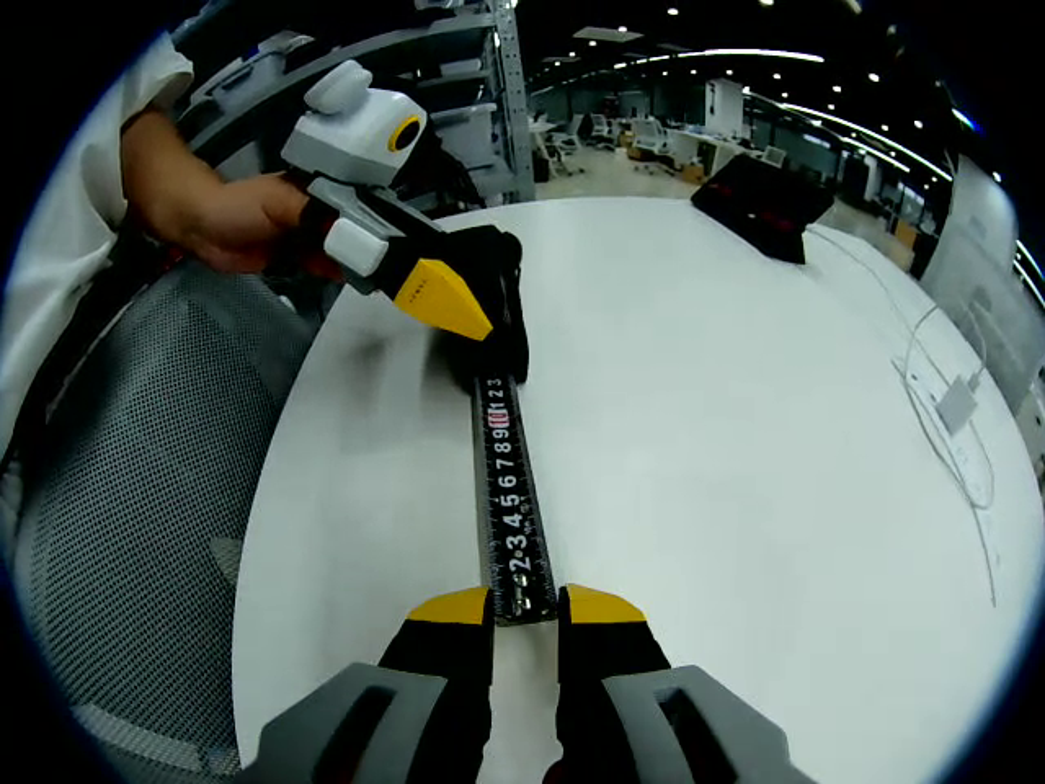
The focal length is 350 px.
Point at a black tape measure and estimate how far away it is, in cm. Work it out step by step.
Pixel: (510, 513)
Endpoints: (480, 505), (535, 494)
Apparent size = sqrt((535 - 480)**2 + (505 - 494)**2) = 56 px
True size ~ 2.2 cm
Distance from the camera = focal length * true size / apparent size = 350 * 2.2 / 56 = 13.8 cm
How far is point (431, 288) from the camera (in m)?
0.162
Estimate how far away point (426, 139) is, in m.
0.686
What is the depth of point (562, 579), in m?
0.137
